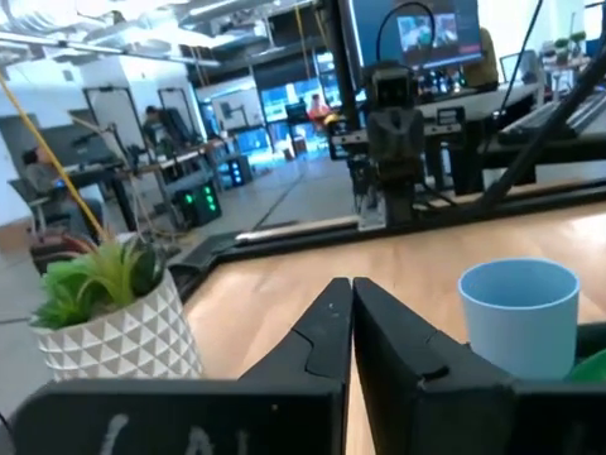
[request] From the wrist camera view, is the plant pot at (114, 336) on the gripper's left side?
[reply] Yes
[request] From the fingertips, how far forward (along the gripper axis) is the plant pot (cm)? No need to be exact. Digits only.
[reply] 20
